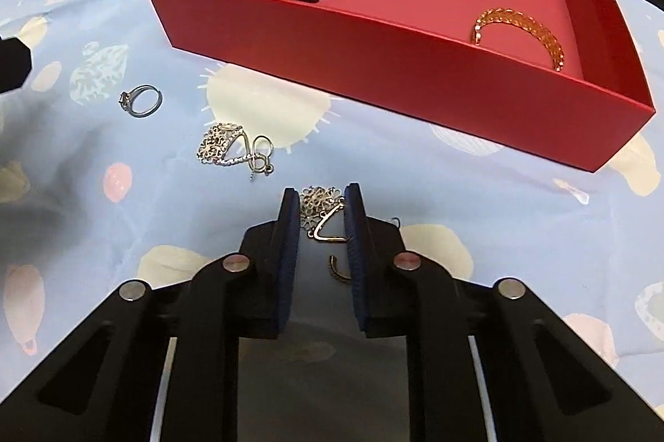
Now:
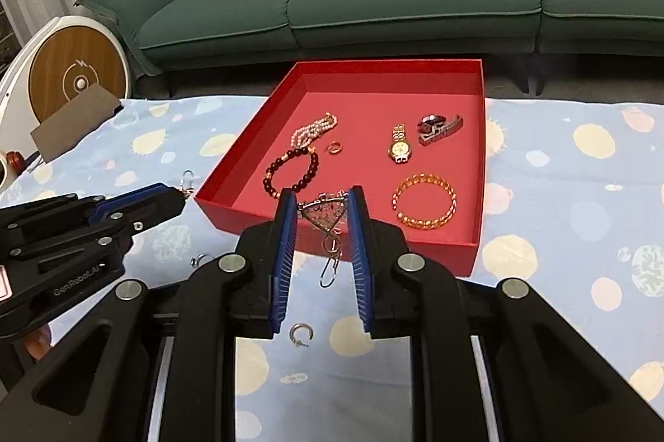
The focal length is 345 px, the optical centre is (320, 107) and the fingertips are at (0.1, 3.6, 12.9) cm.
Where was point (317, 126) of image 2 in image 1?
out of view
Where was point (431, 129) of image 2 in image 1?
out of view
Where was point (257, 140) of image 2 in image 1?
out of view
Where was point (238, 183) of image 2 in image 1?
out of view
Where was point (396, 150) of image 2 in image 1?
out of view
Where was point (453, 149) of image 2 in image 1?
out of view
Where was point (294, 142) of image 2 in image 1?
out of view
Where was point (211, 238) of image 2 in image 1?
[164, 60]
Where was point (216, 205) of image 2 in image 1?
out of view
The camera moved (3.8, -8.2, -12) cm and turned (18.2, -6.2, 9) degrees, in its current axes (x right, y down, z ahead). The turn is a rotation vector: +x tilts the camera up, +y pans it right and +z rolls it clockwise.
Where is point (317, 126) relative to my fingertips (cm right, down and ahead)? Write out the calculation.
Match in image 1: out of view, so can't triangulate
Estimated depth ~ 39.5 cm
Right of the camera = (x - centre x) * depth / focal length = (317 - 320) * 39.5 / 345 = -0.3 cm
Down from the camera = (y - centre y) * depth / focal length = (126 - 107) * 39.5 / 345 = 2.2 cm
From the fingertips = (right, down, depth) - fingertips = (-0.3, 2.2, 39.5) - (0.1, 3.6, 12.9) = (-0.4, -1.4, 26.6) cm
Between the fingers? no
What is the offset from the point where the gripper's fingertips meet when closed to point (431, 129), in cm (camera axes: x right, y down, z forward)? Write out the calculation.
Match in image 1: out of view, so can't triangulate
Estimated depth ~ 34.7 cm
Right of the camera ~ 11.5 cm
Down from the camera ~ 2.3 cm
From the fingertips = (right, down, depth) - fingertips = (11.5, 2.3, 34.7) - (0.1, 3.6, 12.9) = (11.4, -1.3, 21.8) cm
Between the fingers? no
